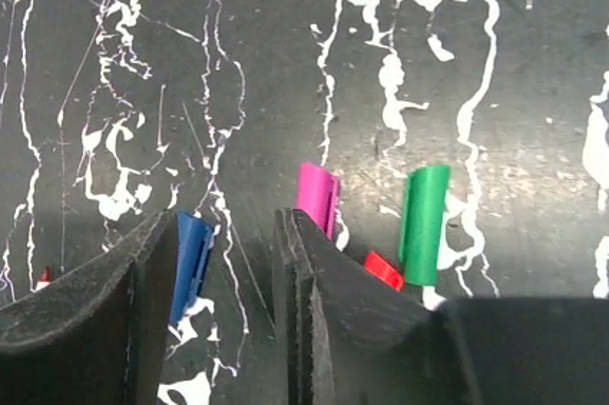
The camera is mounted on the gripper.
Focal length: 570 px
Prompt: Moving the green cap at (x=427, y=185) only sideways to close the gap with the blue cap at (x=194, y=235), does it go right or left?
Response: Left.

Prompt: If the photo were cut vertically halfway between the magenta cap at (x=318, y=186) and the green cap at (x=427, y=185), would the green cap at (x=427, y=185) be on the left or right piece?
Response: Right.

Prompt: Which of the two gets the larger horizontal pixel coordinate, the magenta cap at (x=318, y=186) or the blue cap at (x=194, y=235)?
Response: The magenta cap.

